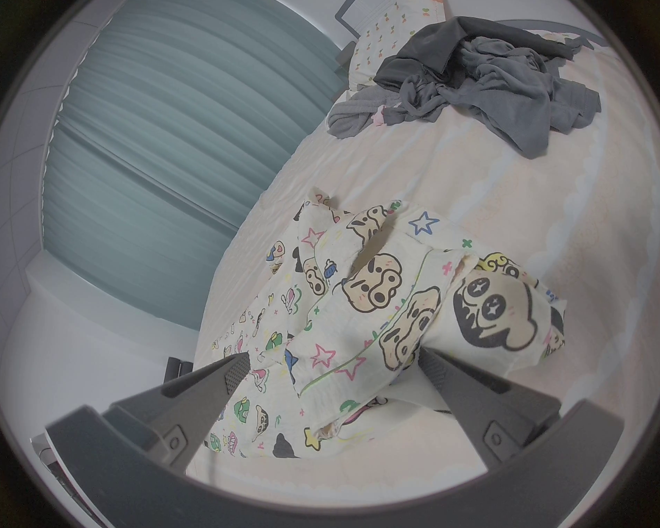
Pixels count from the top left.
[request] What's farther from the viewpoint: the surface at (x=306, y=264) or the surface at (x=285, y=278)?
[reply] Between the surface at (x=306, y=264) and the surface at (x=285, y=278), the more distant from the lens is the surface at (x=285, y=278).
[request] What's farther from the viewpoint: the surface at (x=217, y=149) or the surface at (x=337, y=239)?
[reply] Between the surface at (x=217, y=149) and the surface at (x=337, y=239), the more distant from the lens is the surface at (x=217, y=149).
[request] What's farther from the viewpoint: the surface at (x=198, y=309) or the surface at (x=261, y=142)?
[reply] Between the surface at (x=198, y=309) and the surface at (x=261, y=142), the more distant from the lens is the surface at (x=198, y=309).
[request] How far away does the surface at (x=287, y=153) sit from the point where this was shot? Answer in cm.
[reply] The surface at (x=287, y=153) is at a depth of 123.8 cm.
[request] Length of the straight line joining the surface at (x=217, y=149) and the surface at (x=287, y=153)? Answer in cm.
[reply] distance from the surface at (x=217, y=149) to the surface at (x=287, y=153) is roughly 53.1 cm
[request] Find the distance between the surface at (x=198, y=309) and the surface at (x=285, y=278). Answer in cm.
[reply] The Euclidean distance from the surface at (x=198, y=309) to the surface at (x=285, y=278) measures 220.5 cm.
